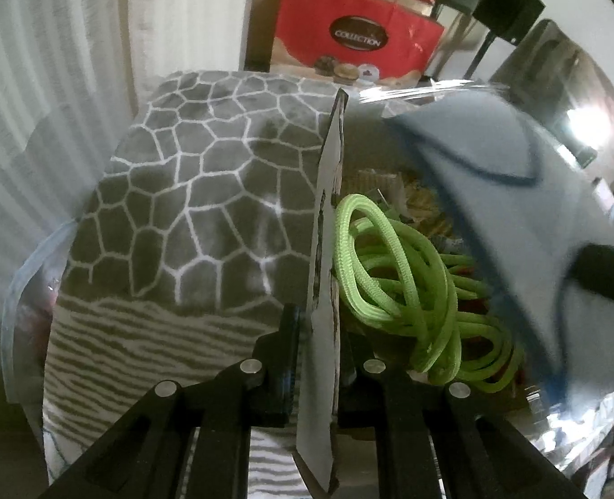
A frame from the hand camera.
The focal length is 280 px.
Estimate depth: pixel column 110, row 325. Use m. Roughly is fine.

0.12 m

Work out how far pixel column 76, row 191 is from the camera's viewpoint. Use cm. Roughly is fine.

28 cm

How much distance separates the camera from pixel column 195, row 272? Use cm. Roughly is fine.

14 cm

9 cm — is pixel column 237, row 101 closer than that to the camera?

nope

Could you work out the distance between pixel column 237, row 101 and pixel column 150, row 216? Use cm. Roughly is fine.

12 cm

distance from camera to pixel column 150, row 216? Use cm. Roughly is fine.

15 cm

